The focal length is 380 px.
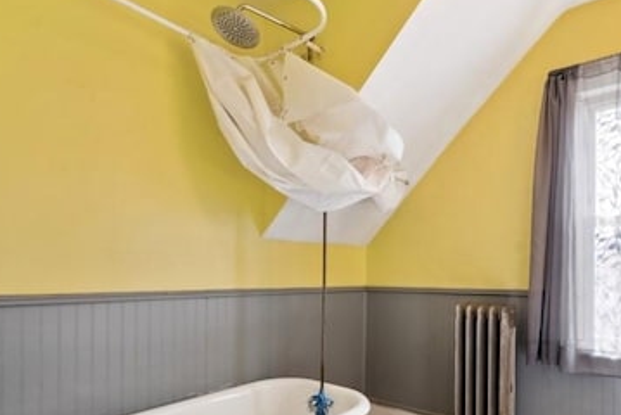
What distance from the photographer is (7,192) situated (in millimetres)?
1594

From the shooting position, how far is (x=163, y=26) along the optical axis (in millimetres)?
2039

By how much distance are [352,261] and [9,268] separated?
175 cm

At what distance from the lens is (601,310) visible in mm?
1546

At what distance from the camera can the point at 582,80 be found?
1.77m

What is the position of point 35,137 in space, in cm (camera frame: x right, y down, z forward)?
(-95, -22, 167)

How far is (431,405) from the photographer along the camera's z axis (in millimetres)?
2158

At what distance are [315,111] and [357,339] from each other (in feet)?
5.27

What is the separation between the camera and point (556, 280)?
1662mm

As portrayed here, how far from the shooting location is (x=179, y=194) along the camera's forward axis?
6.55 feet

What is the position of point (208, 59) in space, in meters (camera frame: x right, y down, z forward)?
(-0.39, -0.61, 1.89)

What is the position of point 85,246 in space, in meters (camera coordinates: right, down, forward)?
(-0.85, 0.18, 1.73)

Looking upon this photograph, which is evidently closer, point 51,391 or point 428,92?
point 51,391

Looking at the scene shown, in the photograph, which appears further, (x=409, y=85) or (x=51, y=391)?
(x=409, y=85)

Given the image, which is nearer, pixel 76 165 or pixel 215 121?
pixel 76 165

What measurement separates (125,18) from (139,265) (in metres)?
1.06

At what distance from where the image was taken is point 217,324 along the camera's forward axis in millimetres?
2022

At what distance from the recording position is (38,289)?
1.60 meters

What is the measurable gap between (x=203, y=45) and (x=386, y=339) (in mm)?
1973

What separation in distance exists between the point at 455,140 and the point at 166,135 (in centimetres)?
159

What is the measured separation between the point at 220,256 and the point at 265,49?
127 centimetres
